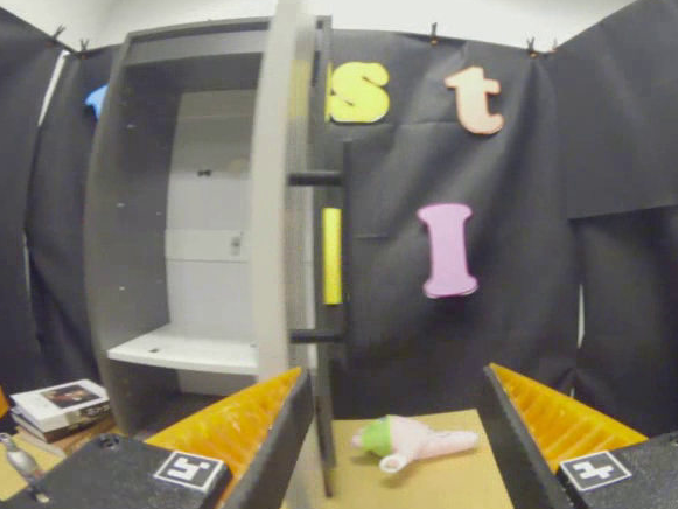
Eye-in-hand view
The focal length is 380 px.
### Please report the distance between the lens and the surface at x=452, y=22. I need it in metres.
1.148

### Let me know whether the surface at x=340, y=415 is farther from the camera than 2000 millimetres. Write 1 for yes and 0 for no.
0

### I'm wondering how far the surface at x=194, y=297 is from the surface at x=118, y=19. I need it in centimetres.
165.0

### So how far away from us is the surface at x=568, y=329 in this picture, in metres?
1.044

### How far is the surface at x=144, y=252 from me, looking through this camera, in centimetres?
72.0

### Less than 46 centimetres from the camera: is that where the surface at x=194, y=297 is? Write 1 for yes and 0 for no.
0

